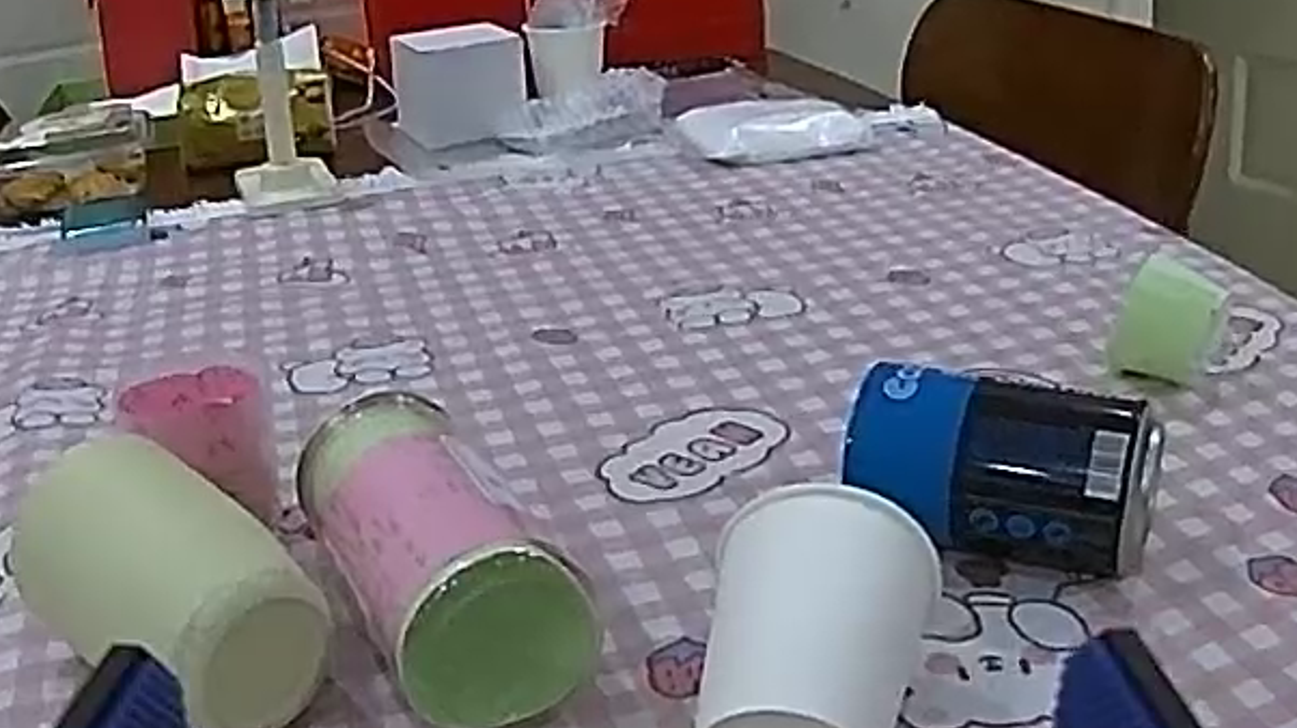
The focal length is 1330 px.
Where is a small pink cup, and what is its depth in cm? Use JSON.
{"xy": [197, 423], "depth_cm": 48.6}
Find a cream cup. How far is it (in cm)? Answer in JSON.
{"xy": [175, 612], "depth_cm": 37.6}
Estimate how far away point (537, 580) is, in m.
0.39
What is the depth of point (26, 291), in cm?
82.0
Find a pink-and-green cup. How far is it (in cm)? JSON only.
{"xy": [449, 558], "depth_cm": 38.7}
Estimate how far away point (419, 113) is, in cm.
112.4
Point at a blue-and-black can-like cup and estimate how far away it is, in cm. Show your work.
Location: (1005, 466)
Endpoints: (982, 563), (1014, 377)
Size in the image = √((1014 - 982)² + (563 - 377)²) = 189 px
Real size ≈ 6.9 cm
Depth = focal length × real size / size in the image = 1330 × 6.9 / 189 = 48.6 cm
